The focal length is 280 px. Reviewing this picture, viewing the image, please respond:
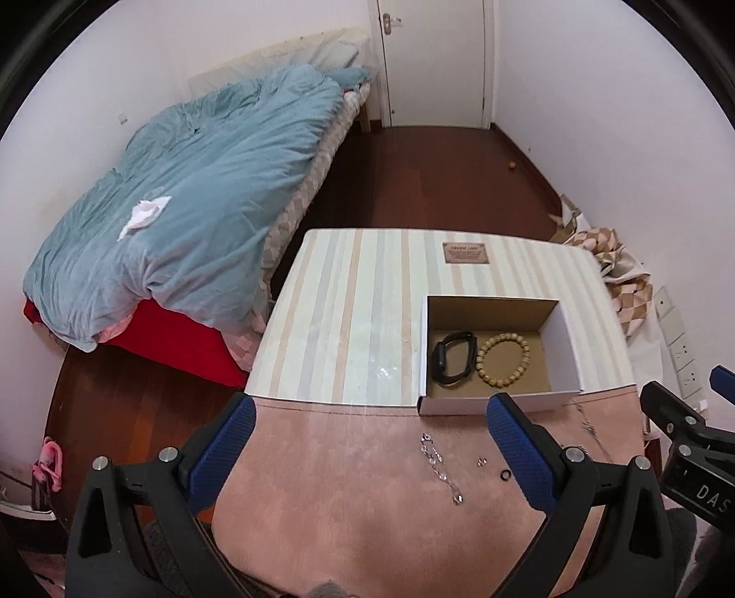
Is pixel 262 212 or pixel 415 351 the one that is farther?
pixel 262 212

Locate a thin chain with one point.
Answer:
[439, 467]

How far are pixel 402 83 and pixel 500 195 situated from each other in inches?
51.34

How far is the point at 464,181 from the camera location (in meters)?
1.394

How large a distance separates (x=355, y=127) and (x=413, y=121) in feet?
1.603

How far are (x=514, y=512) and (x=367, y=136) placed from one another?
232.3 centimetres

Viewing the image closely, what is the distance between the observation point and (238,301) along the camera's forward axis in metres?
0.405

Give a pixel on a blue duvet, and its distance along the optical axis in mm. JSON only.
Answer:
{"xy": [184, 207], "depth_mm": 366}

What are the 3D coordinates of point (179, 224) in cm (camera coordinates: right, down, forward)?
(-29.6, -13.7, 35.1)

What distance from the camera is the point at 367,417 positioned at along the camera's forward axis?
0.312m

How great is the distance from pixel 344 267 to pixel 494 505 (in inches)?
15.68

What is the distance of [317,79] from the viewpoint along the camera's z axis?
1.065m

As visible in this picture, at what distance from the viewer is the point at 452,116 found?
1.870 meters

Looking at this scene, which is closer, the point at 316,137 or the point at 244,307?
the point at 244,307

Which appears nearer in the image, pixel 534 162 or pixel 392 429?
pixel 392 429

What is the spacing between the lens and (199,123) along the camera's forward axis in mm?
1218

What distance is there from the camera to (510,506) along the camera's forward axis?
0.227 meters

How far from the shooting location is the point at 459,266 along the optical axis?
0.429 metres

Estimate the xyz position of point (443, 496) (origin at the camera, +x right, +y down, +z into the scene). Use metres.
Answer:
(0.079, 0.197, 0.248)
